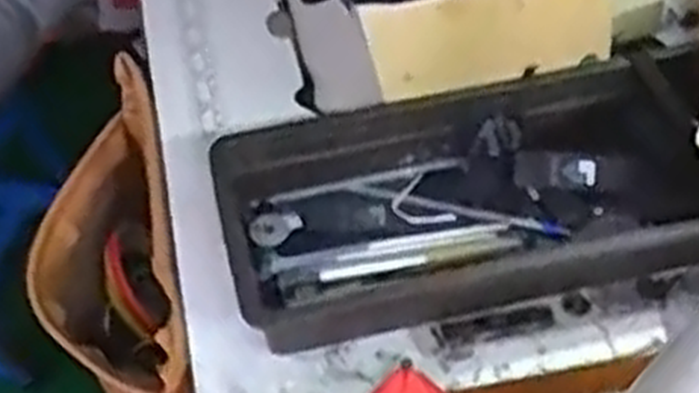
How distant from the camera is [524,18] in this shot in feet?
1.856

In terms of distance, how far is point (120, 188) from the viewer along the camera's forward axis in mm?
752

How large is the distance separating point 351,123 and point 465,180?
3.06 inches

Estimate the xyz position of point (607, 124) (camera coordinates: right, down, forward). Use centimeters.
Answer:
(14.8, -4.1, 62.3)

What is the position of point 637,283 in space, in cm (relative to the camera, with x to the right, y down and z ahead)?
(15.5, 4.7, 58.3)

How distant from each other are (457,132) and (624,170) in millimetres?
99

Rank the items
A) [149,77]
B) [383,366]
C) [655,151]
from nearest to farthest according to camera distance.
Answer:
[383,366] < [655,151] < [149,77]

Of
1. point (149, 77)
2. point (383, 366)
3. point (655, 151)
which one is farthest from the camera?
point (149, 77)

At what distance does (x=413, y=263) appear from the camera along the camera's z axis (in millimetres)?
585

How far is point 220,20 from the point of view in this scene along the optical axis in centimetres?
72.2

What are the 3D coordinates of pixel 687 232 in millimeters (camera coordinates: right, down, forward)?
(169, 18, 542)

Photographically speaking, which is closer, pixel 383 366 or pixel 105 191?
pixel 383 366

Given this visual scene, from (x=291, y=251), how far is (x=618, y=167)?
19.5 centimetres

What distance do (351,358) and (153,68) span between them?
0.242m

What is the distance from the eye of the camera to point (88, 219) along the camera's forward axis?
72.9 cm

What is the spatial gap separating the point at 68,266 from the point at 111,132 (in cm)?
9.5

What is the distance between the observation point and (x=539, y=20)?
0.571 m

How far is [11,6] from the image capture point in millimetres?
1103

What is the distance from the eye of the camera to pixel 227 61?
705 mm

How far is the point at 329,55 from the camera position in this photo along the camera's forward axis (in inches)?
27.40

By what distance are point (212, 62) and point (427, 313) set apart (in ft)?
0.786

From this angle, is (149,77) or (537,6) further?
(149,77)
